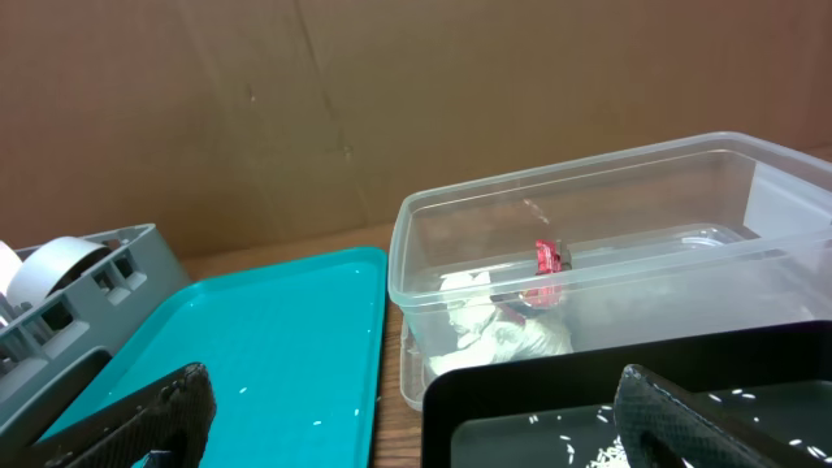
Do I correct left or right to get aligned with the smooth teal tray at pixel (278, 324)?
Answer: left
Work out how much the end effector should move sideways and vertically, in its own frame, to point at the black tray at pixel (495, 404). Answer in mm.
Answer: 57 mm to the right; 157 mm down
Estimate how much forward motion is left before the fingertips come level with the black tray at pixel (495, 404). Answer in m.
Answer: 0.142 m
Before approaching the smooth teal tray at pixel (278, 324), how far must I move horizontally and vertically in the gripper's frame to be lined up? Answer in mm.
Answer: 149 mm to the left; 213 mm down
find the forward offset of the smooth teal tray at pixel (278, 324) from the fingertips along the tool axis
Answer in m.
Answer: 0.307 m
